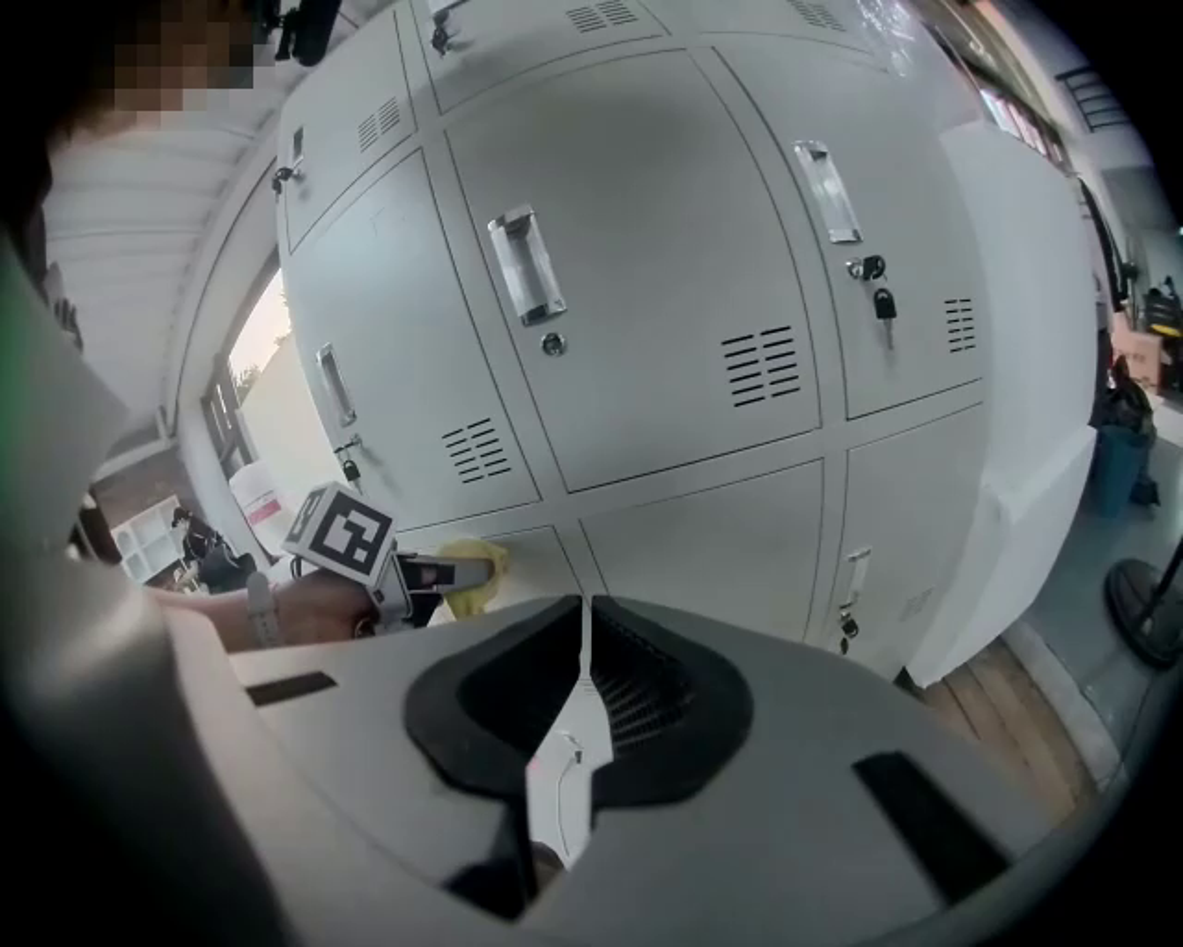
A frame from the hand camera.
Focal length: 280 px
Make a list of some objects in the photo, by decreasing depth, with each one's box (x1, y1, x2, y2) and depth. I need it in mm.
grey metal locker: [582, 461, 823, 640], 288 mm
grey metal locker: [287, 152, 538, 531], 251 mm

